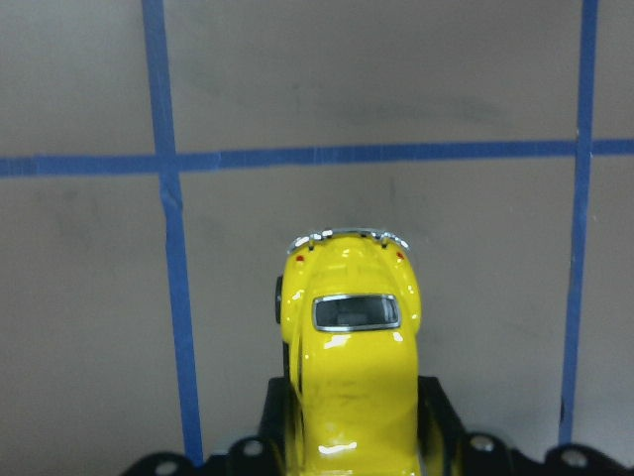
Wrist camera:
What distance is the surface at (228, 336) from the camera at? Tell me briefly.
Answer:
About 0.258 m.
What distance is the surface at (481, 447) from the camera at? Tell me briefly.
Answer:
About 0.109 m.
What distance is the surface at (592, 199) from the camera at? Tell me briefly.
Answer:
About 0.282 m.
